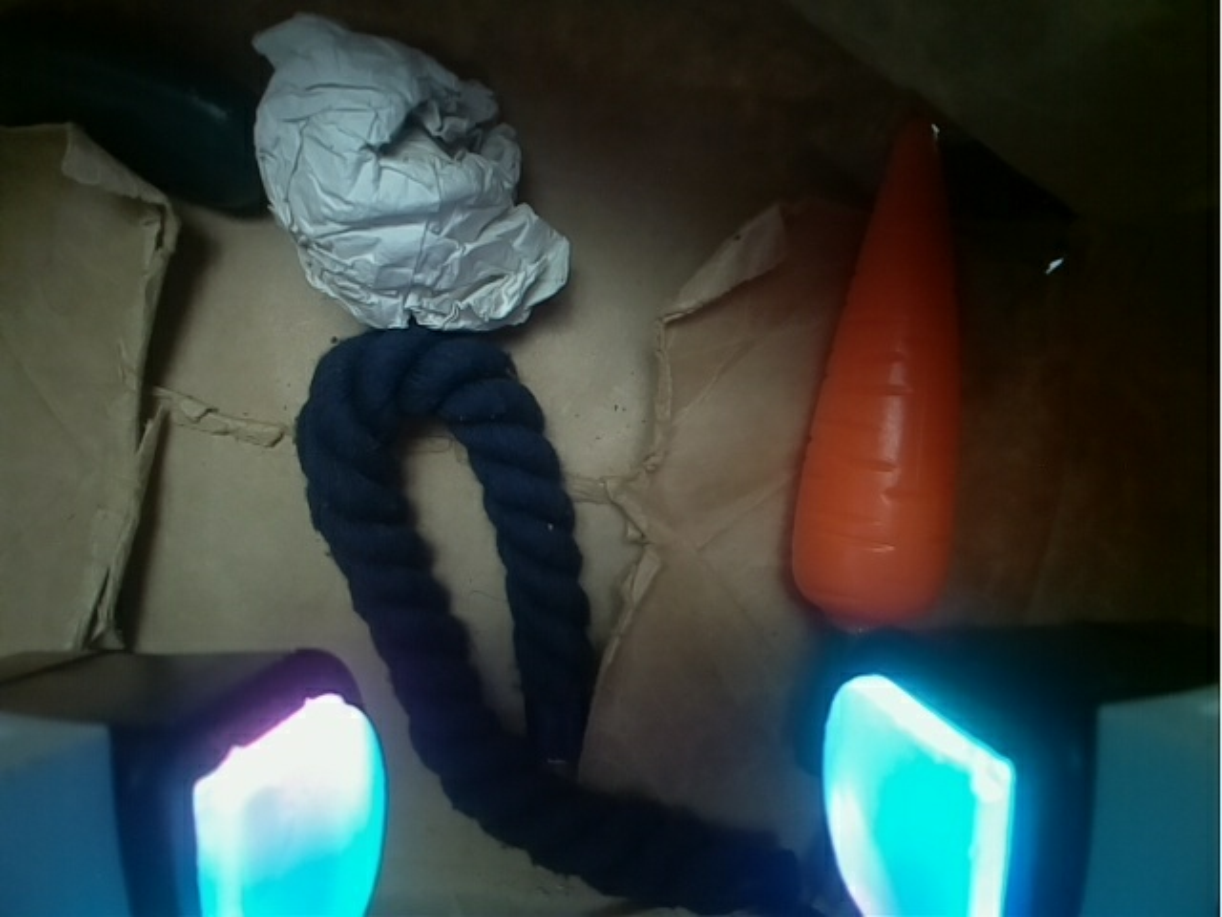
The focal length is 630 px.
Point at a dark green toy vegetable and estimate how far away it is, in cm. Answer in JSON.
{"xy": [142, 115], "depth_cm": 11.0}
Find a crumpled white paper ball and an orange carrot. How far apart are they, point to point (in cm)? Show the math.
Crumpled white paper ball: pixel (401, 182), depth ≈ 9.2 cm
Orange carrot: pixel (883, 413), depth ≈ 12.1 cm
Difference across the image ≈ 9.1 cm
Depth difference = 12.1 - 9.2 = 2.9 cm
Straight-line distance = √(difference across the image² + depth difference²) = √(9.1² + 2.9²) = 9.6 cm
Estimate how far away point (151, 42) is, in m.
0.112
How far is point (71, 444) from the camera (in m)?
0.132
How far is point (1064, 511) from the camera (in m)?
0.138
